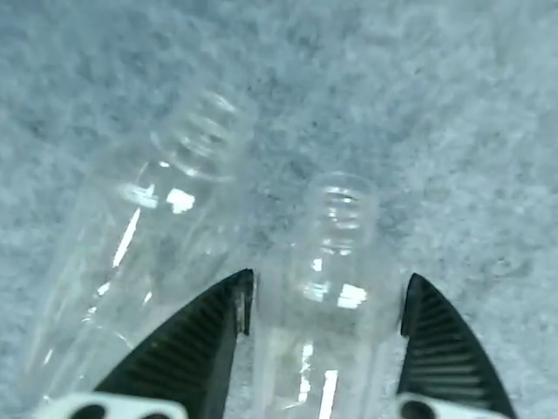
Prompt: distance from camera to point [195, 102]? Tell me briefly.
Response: In camera coordinates, point [195, 102] has a depth of 4 inches.

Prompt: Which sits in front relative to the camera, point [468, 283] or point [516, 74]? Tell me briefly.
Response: For point [468, 283] versus point [516, 74], closer to the camera is point [516, 74].

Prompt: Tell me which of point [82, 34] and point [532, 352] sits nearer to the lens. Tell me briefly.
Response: Depth-wise, of point [82, 34] and point [532, 352], the nearer is point [82, 34].

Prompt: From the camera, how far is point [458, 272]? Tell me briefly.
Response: From the lens, point [458, 272] is about 5 inches away.

